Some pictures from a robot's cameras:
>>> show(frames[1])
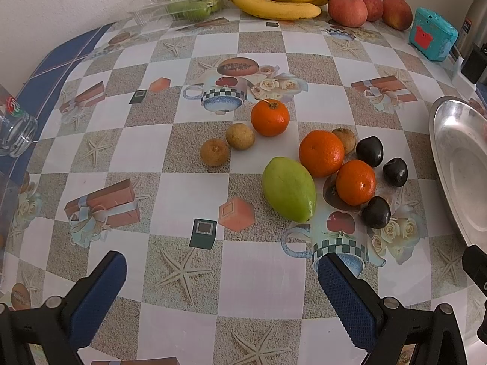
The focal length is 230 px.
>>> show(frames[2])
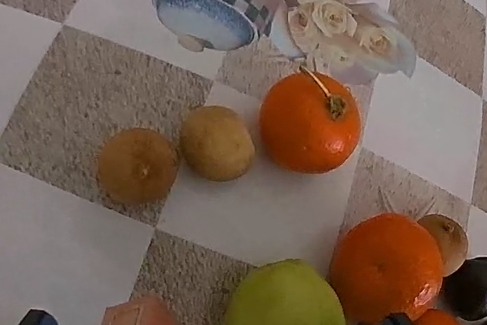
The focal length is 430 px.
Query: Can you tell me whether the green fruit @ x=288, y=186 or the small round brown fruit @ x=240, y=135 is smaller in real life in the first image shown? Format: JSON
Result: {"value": "small round brown fruit"}
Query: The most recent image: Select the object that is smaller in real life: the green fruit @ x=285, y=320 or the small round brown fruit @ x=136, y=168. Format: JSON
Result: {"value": "small round brown fruit"}
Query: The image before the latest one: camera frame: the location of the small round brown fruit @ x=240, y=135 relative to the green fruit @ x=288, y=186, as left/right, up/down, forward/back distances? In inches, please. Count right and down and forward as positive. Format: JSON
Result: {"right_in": -1.2, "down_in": -1.8, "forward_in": 1.6}
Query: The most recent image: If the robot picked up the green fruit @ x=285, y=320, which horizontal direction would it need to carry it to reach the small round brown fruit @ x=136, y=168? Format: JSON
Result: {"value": "left"}
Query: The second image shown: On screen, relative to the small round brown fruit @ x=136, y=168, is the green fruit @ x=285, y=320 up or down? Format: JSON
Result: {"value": "down"}
